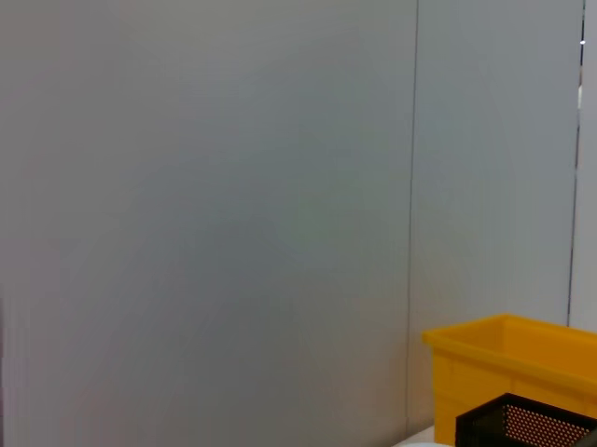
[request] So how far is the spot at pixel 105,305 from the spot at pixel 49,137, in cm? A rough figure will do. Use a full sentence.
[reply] A straight line from the spot at pixel 105,305 to the spot at pixel 49,137 would be 12 cm long.
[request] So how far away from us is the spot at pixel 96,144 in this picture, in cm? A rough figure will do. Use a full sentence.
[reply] The spot at pixel 96,144 sits 38 cm from the camera.
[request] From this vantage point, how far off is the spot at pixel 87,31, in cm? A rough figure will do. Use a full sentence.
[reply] In this image, the depth of the spot at pixel 87,31 is roughly 37 cm.
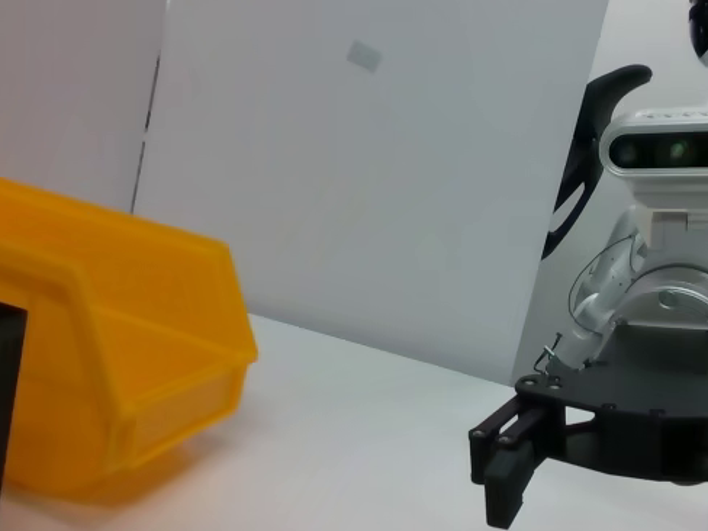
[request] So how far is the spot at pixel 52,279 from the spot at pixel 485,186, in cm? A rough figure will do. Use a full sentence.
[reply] A straight line from the spot at pixel 52,279 to the spot at pixel 485,186 would be 49 cm long.
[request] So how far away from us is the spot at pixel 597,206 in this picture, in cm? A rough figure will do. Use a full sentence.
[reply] The spot at pixel 597,206 sits 253 cm from the camera.
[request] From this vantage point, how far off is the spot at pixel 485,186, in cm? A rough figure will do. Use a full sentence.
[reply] In this image, the depth of the spot at pixel 485,186 is roughly 82 cm.
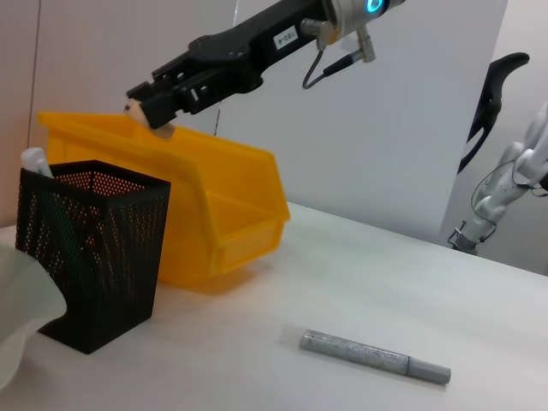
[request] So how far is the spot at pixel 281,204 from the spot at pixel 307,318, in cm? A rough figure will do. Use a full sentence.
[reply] A straight line from the spot at pixel 281,204 to the spot at pixel 307,318 would be 13 cm long.
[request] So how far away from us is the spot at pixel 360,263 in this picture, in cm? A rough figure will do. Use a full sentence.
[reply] The spot at pixel 360,263 sits 63 cm from the camera.
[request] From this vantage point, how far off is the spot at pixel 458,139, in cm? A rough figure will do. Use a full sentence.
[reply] In this image, the depth of the spot at pixel 458,139 is roughly 79 cm.
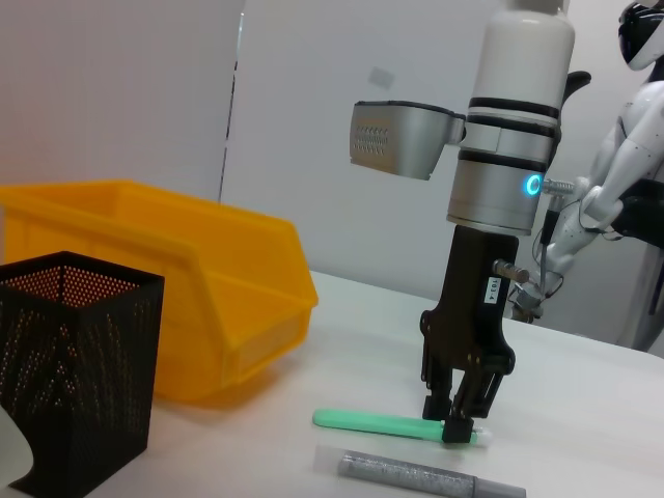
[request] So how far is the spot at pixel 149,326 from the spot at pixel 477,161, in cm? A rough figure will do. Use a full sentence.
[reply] A straight line from the spot at pixel 149,326 to the spot at pixel 477,161 would be 22 cm long.
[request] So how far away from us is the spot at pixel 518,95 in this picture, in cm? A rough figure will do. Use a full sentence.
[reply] The spot at pixel 518,95 sits 37 cm from the camera.
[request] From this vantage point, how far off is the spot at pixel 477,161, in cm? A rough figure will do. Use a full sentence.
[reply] In this image, the depth of the spot at pixel 477,161 is roughly 39 cm.
